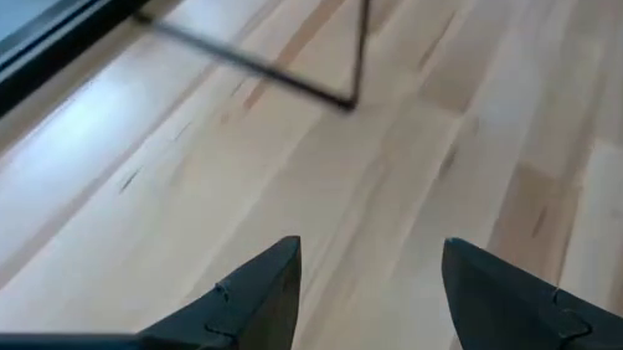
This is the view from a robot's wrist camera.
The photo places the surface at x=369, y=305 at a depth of 21.1cm.
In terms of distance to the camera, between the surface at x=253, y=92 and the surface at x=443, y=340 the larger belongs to the surface at x=253, y=92.
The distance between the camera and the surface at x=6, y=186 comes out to 25.6cm.
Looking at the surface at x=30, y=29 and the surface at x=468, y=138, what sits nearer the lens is the surface at x=468, y=138.
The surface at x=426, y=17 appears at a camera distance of 33.5cm.
